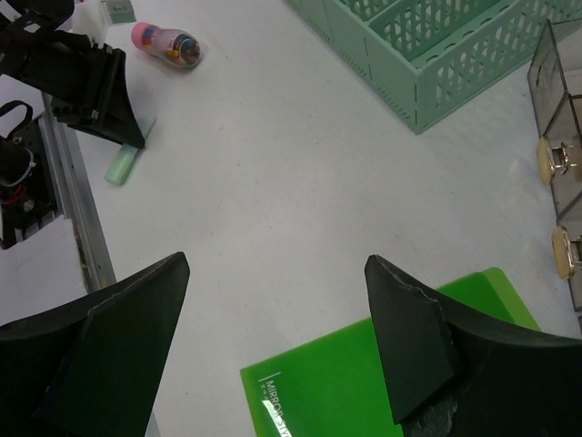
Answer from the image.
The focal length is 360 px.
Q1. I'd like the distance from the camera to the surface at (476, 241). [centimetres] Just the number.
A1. 31.7

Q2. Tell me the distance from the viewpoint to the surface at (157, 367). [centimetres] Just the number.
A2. 11.9

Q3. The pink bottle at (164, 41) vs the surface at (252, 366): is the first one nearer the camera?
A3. no

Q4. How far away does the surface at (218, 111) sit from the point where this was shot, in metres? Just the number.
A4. 0.478

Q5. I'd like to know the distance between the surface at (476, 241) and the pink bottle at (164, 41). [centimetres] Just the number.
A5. 48.3

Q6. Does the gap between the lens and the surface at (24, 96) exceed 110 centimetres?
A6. no

